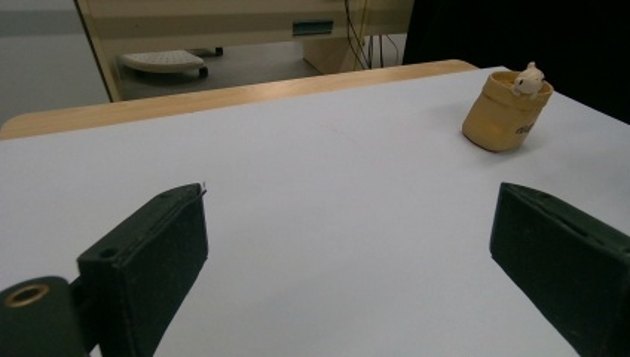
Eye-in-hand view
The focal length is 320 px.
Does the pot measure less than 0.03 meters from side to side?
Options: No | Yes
No
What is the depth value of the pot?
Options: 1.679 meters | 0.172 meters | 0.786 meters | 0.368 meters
0.368 meters
